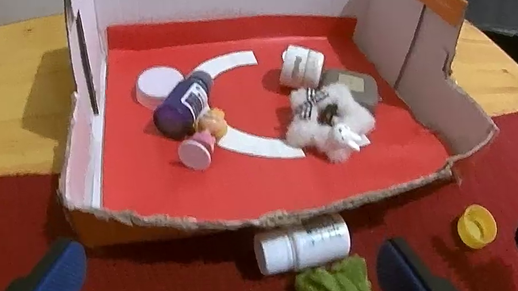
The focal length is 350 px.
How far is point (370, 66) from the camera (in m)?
0.330
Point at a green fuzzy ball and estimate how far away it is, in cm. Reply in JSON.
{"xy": [333, 286], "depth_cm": 15.4}
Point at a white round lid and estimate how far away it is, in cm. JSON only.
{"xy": [156, 84], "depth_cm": 26.6}
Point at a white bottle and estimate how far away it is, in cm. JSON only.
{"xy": [300, 244], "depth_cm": 17.0}
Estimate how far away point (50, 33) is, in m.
0.359
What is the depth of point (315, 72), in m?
0.271
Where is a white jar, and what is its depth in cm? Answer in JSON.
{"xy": [300, 66], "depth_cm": 27.3}
